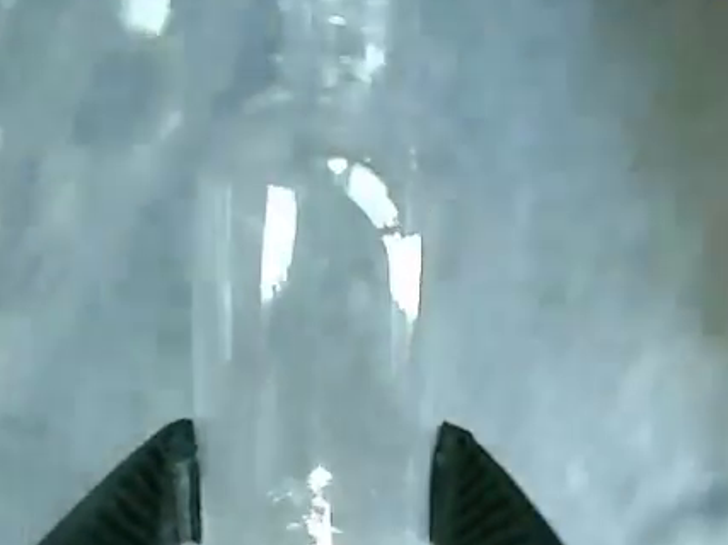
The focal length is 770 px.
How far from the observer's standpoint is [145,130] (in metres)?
0.14

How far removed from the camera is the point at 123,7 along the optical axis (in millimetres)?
133

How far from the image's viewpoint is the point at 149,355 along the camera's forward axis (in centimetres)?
15.3

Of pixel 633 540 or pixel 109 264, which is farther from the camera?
pixel 633 540

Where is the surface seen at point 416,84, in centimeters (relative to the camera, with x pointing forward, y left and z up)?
(14.3, -1.0, 3.4)

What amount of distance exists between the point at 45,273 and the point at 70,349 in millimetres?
16

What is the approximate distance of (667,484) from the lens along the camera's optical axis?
16.9 centimetres

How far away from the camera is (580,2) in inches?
5.52

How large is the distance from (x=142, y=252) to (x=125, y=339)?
0.02 metres

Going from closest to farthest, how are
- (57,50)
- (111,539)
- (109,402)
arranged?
(111,539) → (57,50) → (109,402)

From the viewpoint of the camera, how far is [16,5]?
5.17 inches

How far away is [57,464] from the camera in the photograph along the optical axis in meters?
0.16

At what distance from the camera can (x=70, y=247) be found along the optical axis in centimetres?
14.6

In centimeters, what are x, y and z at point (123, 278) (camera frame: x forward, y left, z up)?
(14.8, 4.7, -0.1)

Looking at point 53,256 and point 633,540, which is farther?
point 633,540

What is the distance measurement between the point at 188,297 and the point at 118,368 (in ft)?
0.07

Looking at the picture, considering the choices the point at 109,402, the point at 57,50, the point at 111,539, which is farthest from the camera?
the point at 109,402

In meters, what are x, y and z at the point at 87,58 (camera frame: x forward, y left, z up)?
(0.135, 0.048, 0.037)

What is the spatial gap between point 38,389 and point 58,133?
52 mm

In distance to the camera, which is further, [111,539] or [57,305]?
[57,305]

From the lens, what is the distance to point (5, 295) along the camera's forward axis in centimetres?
14.7

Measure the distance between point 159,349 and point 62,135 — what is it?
0.04m
